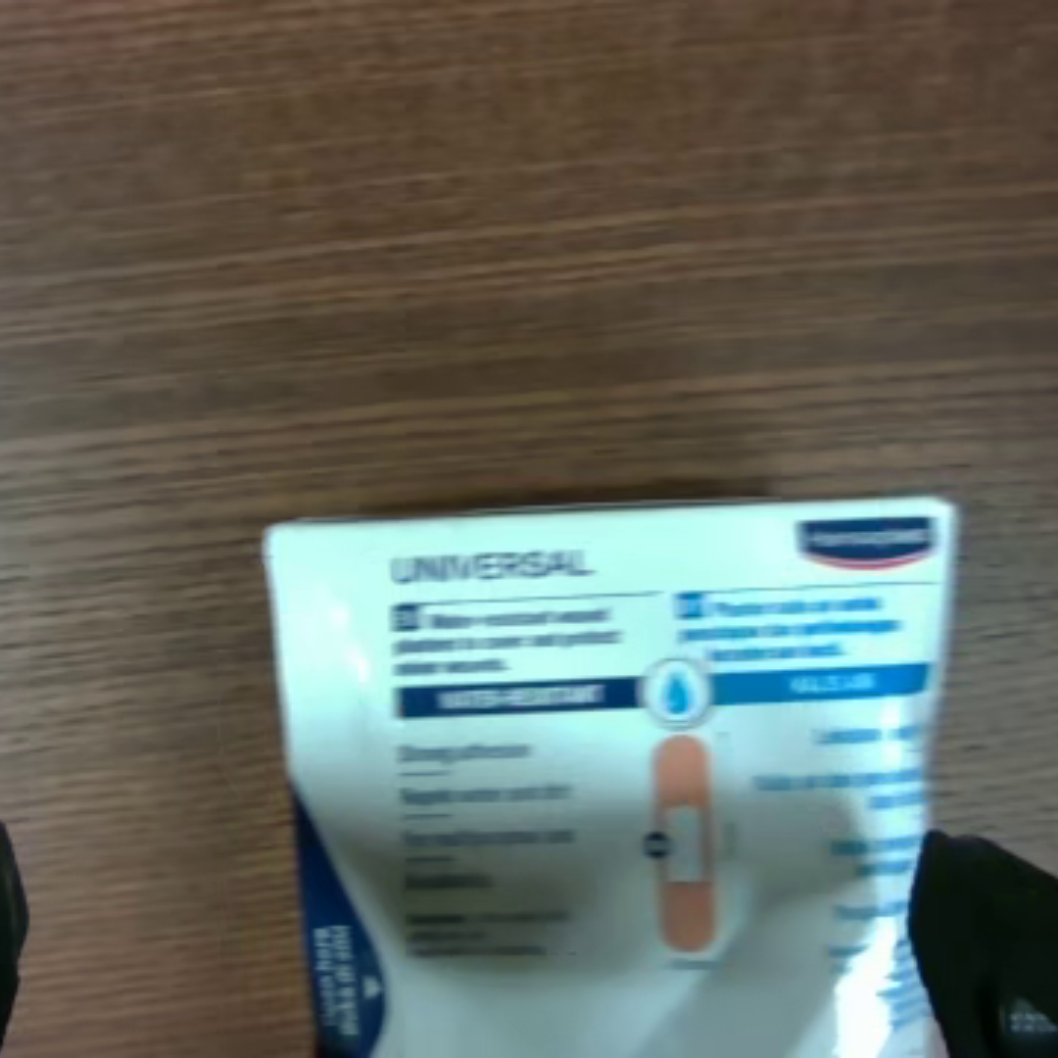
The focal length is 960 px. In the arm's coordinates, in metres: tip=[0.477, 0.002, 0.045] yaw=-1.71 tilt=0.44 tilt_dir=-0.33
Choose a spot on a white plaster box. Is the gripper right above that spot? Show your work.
White plaster box: at (618, 747)
Where the gripper would land: (479, 833)
Gap right in the picture ≈ 0.016 m
Gap up in the picture ≈ 0.010 m
Picture right, in the arm's axes = (cos(yaw), sin(yaw)) = (cos(-1.71), sin(-1.71)) = (-0.139, -0.990)
Picture up, in the arm's axes = (-sin(yaw), cos(yaw)) = (0.990, -0.139)
Move = gap right × picture right + gap up × picture up = 0.016 × (-0.139, -0.990) + 0.010 × (0.990, -0.139) = (0.008, -0.017) m
New position = tip + move = (0.477, 0.002) + (0.008, -0.017) = (0.485, -0.015) m
Length of the move = √(0.008² + (-0.017)²) = 0.019 m
Lined up (within 0.02 m)? 0.019 < 0.02, so yes
